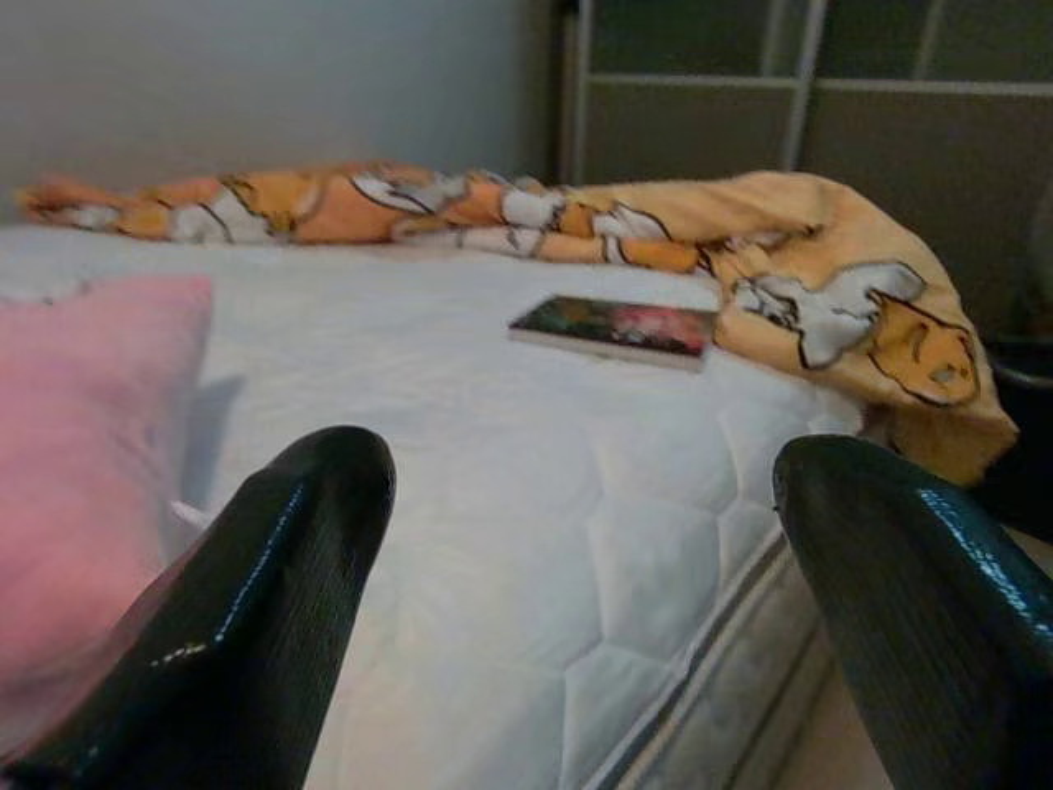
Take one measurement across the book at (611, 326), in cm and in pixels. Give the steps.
Real size ≈ 20.2 cm
Edge pixels: (524, 314), (707, 341)
Size in pixels = √((707 - 524)² + (341 - 314)²) = 185 px
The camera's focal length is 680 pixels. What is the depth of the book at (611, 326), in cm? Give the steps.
Depth = focal length · real size / size in pixels = 680 · 20.2 / 185 = 74.2 cm
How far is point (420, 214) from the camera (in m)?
1.002
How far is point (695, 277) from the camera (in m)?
0.885
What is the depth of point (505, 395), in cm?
60.5
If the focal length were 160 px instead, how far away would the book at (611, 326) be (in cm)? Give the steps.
Depth = focal length · real size / size in pixels = 160 · 20.2 / 185 = 17.5 cm
